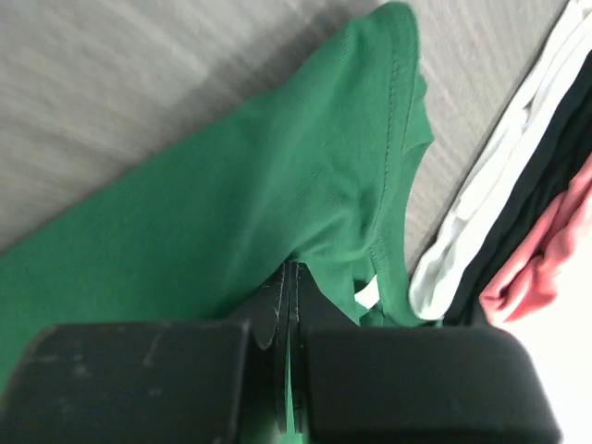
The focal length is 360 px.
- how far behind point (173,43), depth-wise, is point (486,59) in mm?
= 96
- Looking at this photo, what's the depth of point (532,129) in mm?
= 217
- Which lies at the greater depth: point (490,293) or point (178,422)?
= point (490,293)
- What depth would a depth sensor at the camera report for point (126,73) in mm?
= 88
